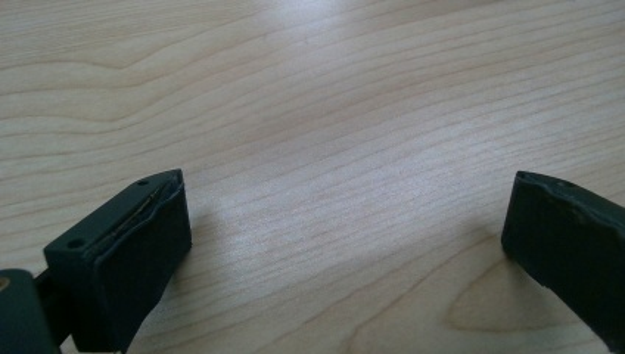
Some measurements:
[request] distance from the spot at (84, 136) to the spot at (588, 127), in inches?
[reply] Approx. 7.1 inches
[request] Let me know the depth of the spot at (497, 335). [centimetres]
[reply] Approx. 8.6 centimetres
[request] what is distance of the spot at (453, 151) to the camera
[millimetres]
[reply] Approx. 110 millimetres
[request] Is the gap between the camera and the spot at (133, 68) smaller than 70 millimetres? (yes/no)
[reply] No
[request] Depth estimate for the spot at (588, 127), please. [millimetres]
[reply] Approx. 113 millimetres
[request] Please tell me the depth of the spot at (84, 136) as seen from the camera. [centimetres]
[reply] Approx. 11.3 centimetres
